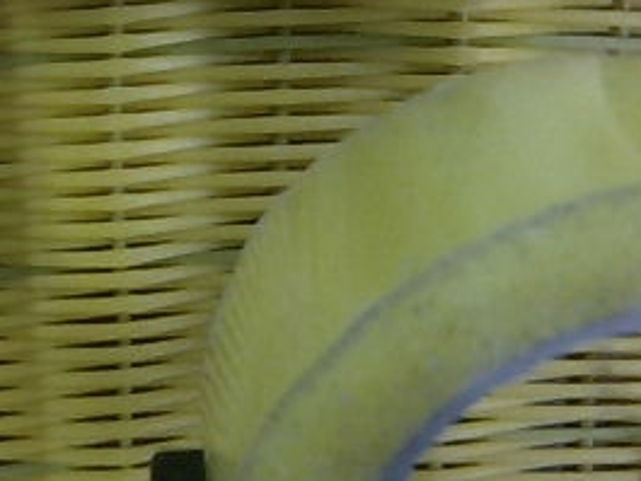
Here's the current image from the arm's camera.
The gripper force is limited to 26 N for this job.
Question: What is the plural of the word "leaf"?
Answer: Leaves

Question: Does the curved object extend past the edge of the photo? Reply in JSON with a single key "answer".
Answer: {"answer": "yes"}

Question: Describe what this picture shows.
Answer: A close-up of part of a pale, ring-shaped object that looks like a roll of tape, in front of a woven wicker surface.

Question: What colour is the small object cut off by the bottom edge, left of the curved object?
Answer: It is black.

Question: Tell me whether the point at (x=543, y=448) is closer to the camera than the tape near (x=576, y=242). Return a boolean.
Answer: False

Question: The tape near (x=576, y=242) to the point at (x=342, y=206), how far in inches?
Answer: 1.5 inches

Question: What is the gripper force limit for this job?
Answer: 26 N

